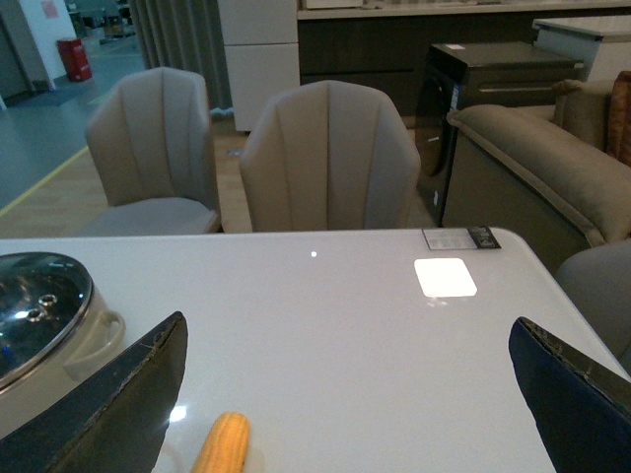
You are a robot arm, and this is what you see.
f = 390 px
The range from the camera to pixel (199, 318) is 0.608 m.
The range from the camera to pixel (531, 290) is 0.661 m.
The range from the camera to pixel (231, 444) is 0.383 m.
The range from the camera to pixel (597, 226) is 0.969 m.
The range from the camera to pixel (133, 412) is 0.075 m.
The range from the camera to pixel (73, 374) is 0.370 m.
